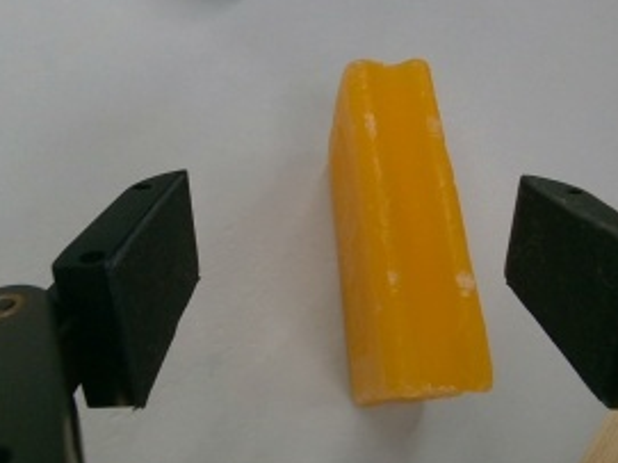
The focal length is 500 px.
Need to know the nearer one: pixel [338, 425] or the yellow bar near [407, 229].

the yellow bar near [407, 229]

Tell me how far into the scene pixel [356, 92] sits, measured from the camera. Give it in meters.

0.158 m

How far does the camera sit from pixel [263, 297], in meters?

0.197 m

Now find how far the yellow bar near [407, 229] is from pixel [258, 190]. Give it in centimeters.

9.1 cm

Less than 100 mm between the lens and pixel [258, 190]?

nope

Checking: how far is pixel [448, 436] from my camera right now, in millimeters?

183 mm

